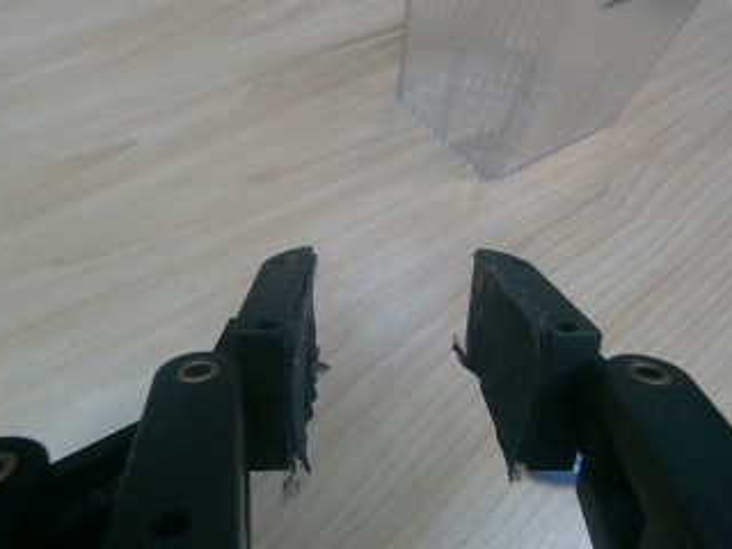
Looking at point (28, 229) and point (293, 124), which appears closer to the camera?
point (28, 229)

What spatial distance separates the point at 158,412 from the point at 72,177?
203mm

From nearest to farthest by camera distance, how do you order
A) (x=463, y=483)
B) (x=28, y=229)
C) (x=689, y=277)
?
(x=463, y=483), (x=28, y=229), (x=689, y=277)

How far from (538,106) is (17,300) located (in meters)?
0.223

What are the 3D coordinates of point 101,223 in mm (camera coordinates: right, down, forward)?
(-114, -22, 210)

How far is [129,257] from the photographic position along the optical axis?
20.2cm

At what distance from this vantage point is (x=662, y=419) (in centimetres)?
6.2

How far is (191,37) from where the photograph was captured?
0.951ft

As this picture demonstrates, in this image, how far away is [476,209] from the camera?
23.4cm

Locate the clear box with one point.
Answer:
[536, 78]

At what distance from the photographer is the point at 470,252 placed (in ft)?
0.720

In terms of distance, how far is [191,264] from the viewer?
0.203m

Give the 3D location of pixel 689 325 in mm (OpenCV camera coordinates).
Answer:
(134, 21, 210)

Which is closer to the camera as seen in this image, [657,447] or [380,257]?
[657,447]

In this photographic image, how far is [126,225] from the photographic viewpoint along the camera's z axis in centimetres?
21.0

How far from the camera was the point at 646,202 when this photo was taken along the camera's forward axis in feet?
0.814

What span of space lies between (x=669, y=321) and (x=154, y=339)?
0.207 meters

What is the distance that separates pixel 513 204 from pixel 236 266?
0.431 feet
